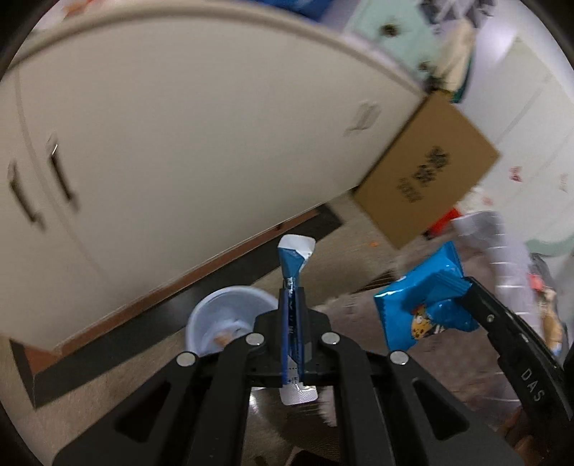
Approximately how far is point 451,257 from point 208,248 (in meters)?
0.640

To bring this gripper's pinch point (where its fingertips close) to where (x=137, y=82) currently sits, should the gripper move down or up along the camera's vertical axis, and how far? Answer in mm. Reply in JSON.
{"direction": "up", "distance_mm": 215}

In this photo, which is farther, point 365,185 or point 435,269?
point 365,185

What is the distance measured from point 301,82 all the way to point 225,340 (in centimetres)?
71.6

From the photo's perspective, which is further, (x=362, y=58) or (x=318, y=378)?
(x=362, y=58)

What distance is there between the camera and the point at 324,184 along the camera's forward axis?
87.6 centimetres

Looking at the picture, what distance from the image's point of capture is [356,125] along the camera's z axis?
2.015ft

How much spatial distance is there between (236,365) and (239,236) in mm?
701

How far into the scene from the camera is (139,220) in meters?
0.345

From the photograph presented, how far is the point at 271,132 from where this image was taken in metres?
0.411

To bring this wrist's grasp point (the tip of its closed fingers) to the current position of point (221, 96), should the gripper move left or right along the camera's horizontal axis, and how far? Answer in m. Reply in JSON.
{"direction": "left", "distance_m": 0.098}

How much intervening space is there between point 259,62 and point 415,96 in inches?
31.64

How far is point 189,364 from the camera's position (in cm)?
6.3

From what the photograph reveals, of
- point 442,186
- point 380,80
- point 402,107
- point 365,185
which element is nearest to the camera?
point 380,80

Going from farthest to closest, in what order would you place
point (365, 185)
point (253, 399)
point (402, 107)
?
point (365, 185) → point (402, 107) → point (253, 399)

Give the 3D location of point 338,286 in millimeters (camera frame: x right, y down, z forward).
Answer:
(221, 209, 941)

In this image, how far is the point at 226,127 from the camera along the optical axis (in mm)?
326

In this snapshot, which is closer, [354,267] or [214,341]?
[214,341]

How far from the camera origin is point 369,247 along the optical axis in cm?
114.4

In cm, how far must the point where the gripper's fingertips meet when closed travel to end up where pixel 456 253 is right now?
13.2

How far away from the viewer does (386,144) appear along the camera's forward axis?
0.961m

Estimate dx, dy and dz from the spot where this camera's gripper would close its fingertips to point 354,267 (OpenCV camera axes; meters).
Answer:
(0.317, 0.102, 0.900)

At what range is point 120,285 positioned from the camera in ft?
1.441

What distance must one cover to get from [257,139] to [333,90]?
21.0 centimetres

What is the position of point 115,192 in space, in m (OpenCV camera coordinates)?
(-0.267, -0.073, 0.258)

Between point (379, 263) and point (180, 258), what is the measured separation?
3.158 ft

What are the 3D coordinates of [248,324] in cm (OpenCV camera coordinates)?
(-13.4, 28.3, 68.5)
